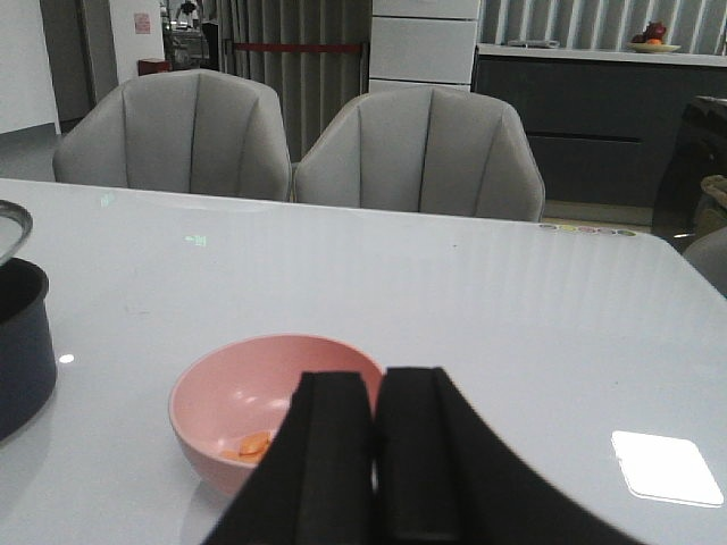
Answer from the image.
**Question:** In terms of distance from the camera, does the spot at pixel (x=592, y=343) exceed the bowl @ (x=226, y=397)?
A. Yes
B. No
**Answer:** A.

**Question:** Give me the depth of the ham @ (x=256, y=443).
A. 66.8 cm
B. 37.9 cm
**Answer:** B.

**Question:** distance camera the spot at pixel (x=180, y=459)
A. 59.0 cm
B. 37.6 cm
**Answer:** B.

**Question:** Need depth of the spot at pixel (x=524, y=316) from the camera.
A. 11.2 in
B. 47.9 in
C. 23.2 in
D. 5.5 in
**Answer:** C.

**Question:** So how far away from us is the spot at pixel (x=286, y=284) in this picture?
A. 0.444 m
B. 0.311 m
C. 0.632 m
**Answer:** C.

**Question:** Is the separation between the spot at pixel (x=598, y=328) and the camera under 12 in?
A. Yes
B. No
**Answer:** B.

